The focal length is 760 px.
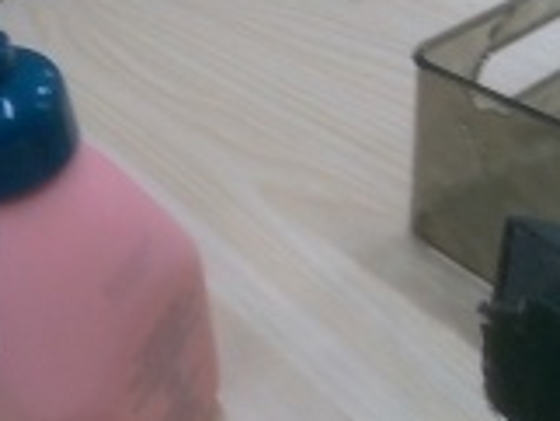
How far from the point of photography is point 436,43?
0.852 ft

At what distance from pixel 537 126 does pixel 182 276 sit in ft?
0.361

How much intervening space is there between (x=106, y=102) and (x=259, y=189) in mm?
112

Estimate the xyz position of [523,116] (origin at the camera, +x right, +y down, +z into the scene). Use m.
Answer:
(0.068, -0.027, 0.228)

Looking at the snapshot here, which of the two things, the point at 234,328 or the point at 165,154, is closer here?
the point at 234,328

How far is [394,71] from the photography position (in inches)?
15.52

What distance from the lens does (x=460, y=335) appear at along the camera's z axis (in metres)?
0.265

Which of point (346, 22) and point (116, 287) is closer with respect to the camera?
point (116, 287)

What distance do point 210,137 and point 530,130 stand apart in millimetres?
168

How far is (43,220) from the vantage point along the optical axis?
15.6 cm

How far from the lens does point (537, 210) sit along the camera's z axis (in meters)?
0.242

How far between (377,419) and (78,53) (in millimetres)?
289

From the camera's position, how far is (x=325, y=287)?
28.4cm

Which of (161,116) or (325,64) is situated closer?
(161,116)

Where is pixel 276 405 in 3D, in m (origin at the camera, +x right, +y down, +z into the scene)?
(-0.002, 0.063, 0.246)

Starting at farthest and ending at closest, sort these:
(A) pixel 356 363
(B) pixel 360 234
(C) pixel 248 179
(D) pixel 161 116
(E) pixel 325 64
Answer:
(E) pixel 325 64, (D) pixel 161 116, (C) pixel 248 179, (B) pixel 360 234, (A) pixel 356 363

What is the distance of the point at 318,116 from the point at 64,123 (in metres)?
0.222

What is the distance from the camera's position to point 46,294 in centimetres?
15.8

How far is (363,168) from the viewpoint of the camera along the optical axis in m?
0.336

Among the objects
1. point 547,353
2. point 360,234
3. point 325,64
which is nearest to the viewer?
point 547,353

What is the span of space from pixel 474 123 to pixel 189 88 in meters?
0.189

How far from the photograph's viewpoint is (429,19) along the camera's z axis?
1.426ft

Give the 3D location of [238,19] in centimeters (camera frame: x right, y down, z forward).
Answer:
(-2.6, -11.4, 45.1)
